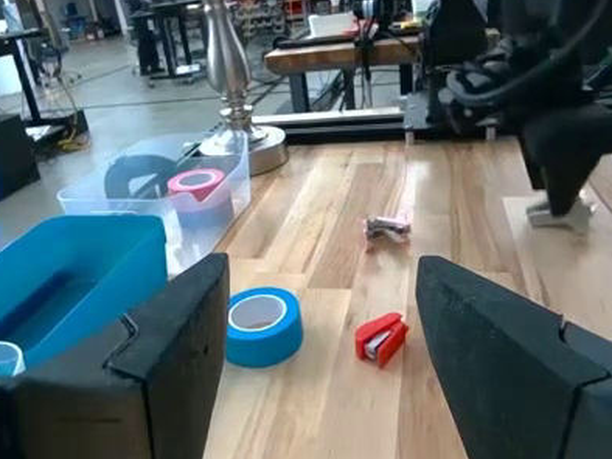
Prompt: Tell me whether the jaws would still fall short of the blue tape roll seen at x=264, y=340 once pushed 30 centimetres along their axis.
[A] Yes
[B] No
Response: B

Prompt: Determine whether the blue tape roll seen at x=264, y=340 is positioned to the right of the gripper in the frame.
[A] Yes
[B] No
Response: B

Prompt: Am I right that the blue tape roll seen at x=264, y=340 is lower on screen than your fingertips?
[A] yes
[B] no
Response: A

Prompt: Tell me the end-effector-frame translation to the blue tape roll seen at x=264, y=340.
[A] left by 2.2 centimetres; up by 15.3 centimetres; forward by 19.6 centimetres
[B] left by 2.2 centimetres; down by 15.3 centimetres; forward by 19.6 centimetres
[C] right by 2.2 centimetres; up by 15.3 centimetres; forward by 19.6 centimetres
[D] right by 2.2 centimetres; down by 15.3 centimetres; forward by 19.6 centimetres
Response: B

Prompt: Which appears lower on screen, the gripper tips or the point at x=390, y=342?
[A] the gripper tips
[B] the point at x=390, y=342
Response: B

